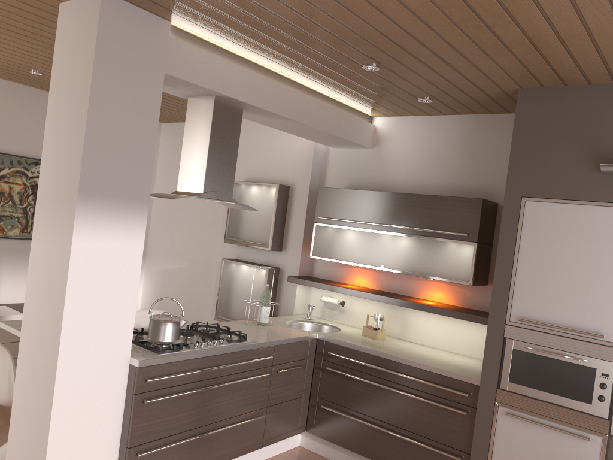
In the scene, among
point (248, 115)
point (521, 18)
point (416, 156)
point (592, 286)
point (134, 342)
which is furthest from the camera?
point (416, 156)

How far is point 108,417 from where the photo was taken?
109 inches

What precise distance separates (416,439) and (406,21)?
2.59 metres

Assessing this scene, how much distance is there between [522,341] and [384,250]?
1.25 meters

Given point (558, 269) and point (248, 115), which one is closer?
point (558, 269)

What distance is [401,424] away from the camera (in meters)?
3.58

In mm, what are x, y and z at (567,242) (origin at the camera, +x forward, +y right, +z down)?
(3001, 1474, 73)

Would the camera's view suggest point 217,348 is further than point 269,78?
No

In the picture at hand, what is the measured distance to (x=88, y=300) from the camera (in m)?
2.61

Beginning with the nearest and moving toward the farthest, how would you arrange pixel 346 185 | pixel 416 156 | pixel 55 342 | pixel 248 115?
pixel 55 342
pixel 248 115
pixel 416 156
pixel 346 185

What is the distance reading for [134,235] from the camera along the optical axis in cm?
278

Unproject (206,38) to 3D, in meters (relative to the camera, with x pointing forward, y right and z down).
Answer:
(3.00, -0.57, -1.08)

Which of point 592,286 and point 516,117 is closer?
point 592,286

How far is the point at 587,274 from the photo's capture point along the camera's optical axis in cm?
293

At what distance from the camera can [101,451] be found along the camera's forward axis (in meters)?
2.76

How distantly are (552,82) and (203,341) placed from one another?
8.33ft

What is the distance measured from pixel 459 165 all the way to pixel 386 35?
1.68 m

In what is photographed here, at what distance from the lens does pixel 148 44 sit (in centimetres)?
272

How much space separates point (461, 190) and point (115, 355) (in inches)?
105

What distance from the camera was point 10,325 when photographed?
374 cm

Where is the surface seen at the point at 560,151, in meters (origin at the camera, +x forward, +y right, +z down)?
(3.05, 1.45, -0.45)

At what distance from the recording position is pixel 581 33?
7.58ft

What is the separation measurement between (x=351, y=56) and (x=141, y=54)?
3.74ft
